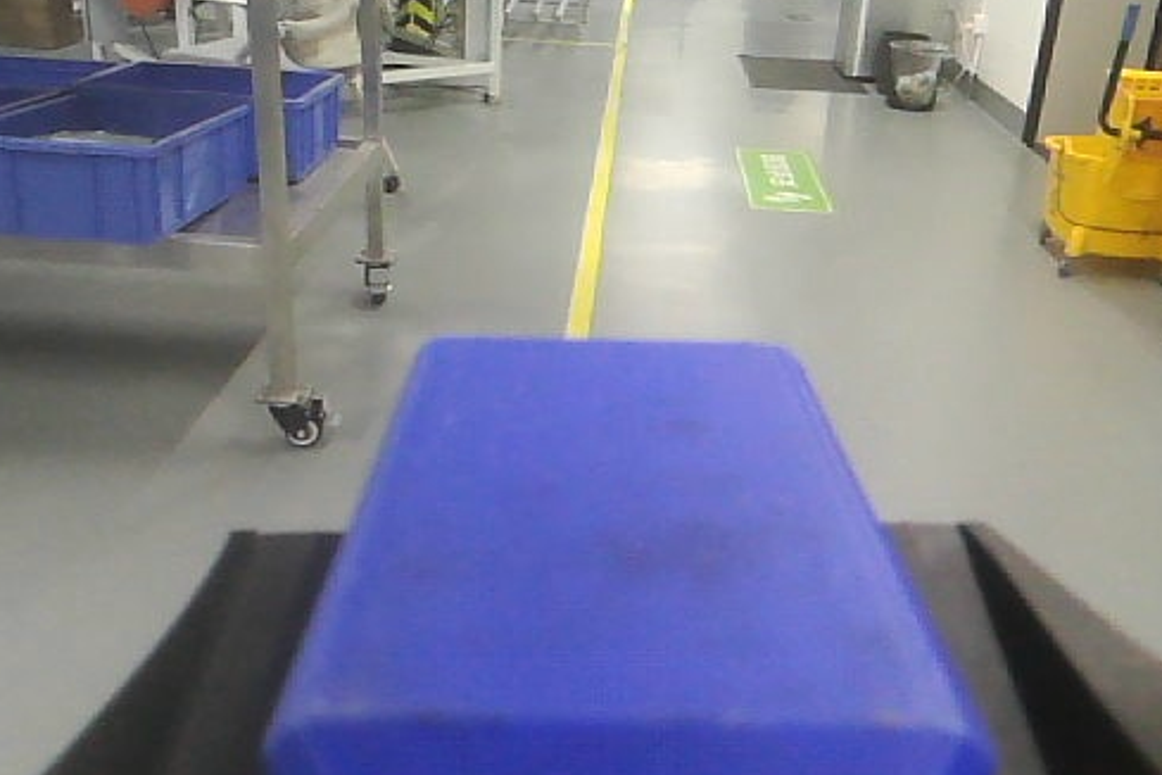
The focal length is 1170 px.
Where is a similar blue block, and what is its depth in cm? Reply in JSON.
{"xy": [621, 647], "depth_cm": 7.4}
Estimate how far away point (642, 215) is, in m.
3.450
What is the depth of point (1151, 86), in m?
3.066
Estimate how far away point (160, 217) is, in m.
1.949
